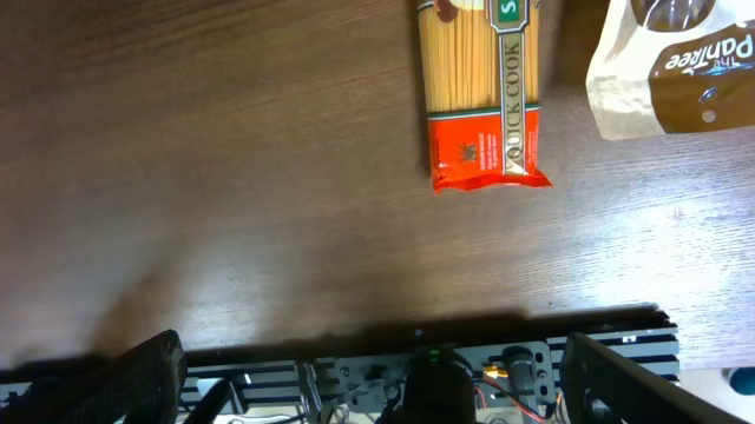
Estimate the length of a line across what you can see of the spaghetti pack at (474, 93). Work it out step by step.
Actual size ≈ 7.9 cm
Edge pixels: (426, 97), (536, 90)
Size in pixels = √((536 - 426)² + (97 - 90)²) = 110 px
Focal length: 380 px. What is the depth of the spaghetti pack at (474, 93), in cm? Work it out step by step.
Depth = focal length · actual size / size in pixels = 380 · 7.9 / 110 = 27.3 cm
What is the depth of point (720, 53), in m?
0.246
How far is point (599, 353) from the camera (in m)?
0.080
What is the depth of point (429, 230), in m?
0.346
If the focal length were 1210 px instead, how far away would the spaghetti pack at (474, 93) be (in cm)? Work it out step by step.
Depth = focal length · actual size / size in pixels = 1210 · 7.9 / 110 = 86.9 cm
